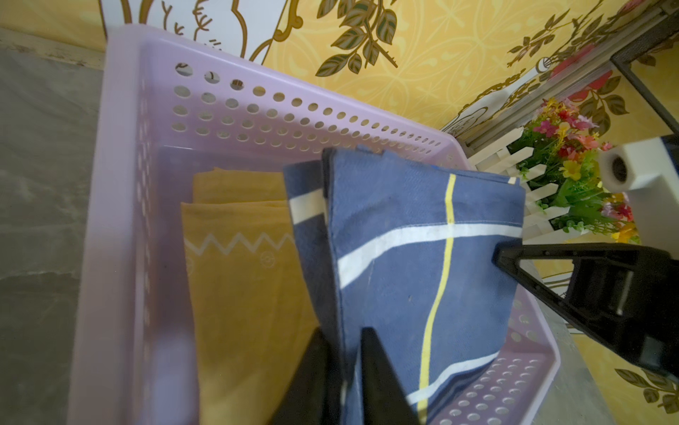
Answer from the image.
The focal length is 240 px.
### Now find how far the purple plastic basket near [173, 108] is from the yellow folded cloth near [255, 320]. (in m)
0.139

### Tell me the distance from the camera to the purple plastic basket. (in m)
0.157

